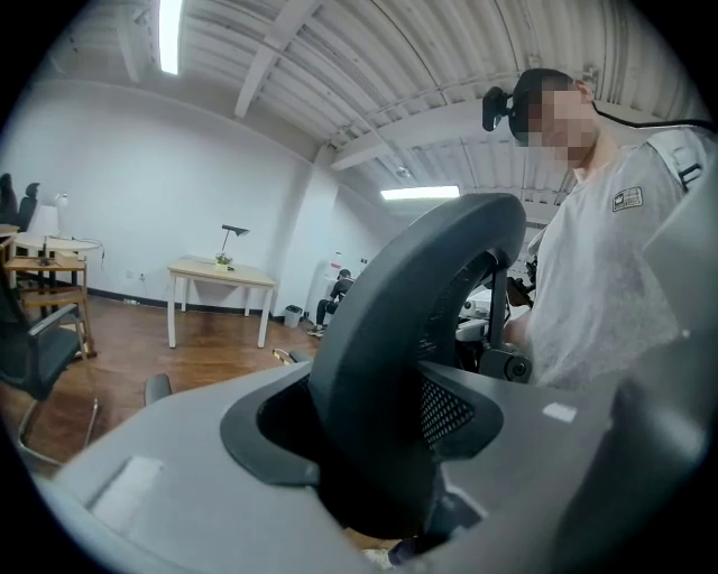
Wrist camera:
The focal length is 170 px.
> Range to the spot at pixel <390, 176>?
277.6 centimetres
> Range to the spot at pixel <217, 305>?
187.7 centimetres
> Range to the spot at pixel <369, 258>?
386.1 centimetres
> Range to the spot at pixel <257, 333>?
187.0 centimetres
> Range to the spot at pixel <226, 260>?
131.6 centimetres
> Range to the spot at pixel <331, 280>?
272.0 centimetres
